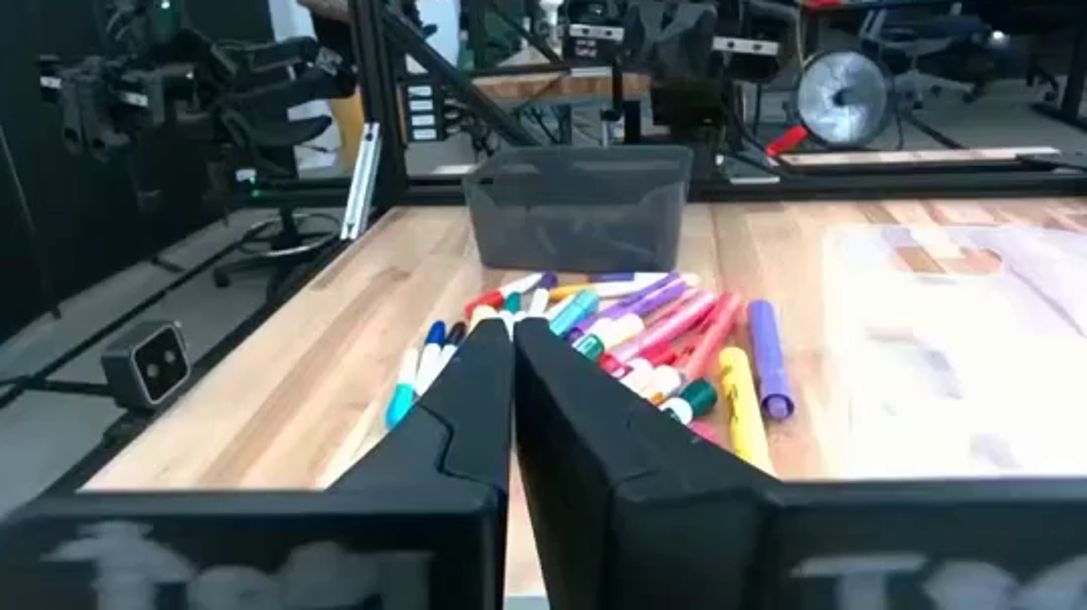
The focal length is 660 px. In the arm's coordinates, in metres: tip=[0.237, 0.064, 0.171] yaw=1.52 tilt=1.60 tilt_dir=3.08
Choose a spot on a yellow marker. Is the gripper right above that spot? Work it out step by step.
Yellow marker: pixel (736, 374)
Where the gripper would land: below the image
Gap right in the image ≈ 0.134 m
Gap up in the image ≈ 0.246 m
Image right, in the arm's axes = (cos(yaw), sin(yaw)) = (cos(1.52), sin(1.52)) = (0.051, 0.999)
Image up, in the arm's axes = (-sin(yaw), cos(yaw)) = (-0.999, 0.051)
Move = gap right * image right + gap up * image up = 0.134 * (0.051, 0.999) + 0.246 * (-0.999, 0.051) = (-0.239, 0.146) m
Target = tip + move = (0.237, 0.064) + (-0.239, 0.146) = (-0.002, 0.210) m
Distance to move = sqrt((-0.239)^2 + 0.146^2) = 0.280 m
Lined up (within 0.02 m)? 0.280 >= 0.02, so no
